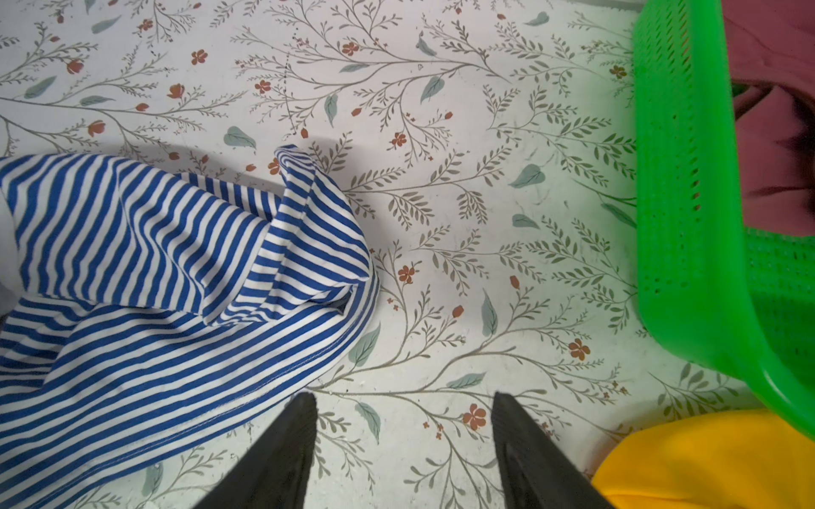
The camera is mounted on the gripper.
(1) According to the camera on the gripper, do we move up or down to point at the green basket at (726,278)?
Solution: up
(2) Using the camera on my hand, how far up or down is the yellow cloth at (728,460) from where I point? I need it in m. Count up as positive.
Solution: -0.105
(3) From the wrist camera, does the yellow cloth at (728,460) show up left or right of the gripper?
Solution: right
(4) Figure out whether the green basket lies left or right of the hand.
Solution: right
